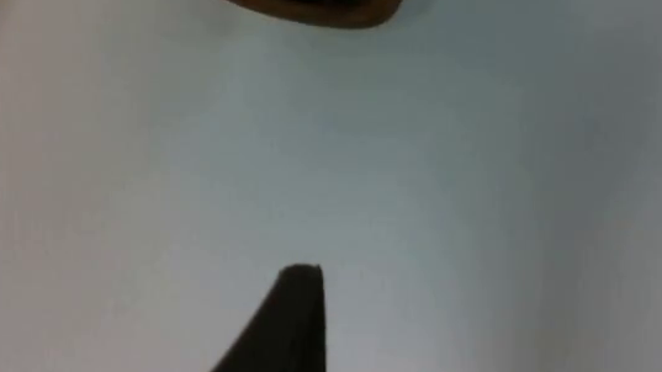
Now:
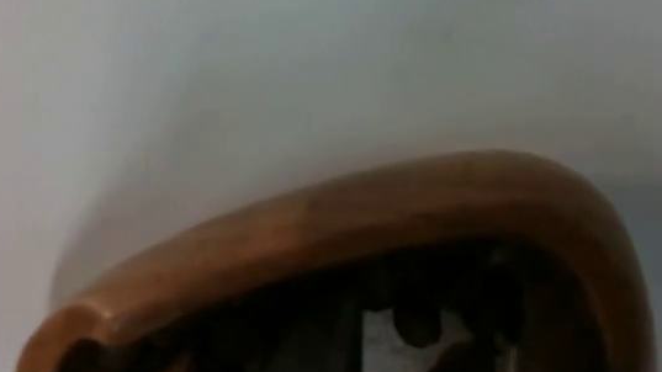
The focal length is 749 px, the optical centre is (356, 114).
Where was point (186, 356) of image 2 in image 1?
out of view
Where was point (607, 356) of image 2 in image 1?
out of view
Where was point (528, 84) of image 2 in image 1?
out of view
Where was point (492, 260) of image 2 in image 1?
out of view
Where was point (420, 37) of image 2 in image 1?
out of view
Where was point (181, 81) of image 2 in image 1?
out of view
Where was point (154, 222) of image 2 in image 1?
out of view
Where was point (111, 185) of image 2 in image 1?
out of view
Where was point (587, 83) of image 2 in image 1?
out of view
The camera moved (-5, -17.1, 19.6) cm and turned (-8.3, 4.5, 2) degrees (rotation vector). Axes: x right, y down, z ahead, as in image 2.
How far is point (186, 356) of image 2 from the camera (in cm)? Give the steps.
Match in image 1: out of view, so can't triangulate
Estimated depth ≈ 11.4 cm
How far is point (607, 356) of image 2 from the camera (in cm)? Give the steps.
Match in image 1: out of view, so can't triangulate
Estimated depth ≈ 11.3 cm
